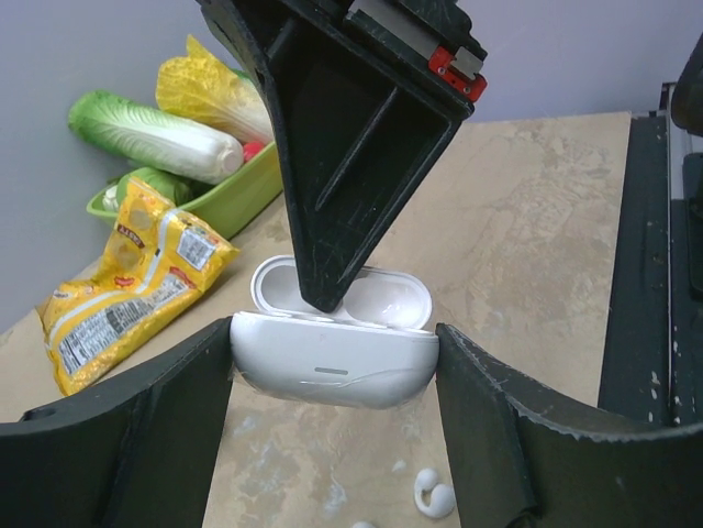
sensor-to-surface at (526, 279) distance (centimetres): 37
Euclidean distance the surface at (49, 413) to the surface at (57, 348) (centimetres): 47
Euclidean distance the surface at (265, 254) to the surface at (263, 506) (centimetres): 30
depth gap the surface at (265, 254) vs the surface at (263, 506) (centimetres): 24
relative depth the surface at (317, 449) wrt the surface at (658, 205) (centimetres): -9
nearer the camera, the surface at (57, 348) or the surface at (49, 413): surface at (49, 413)
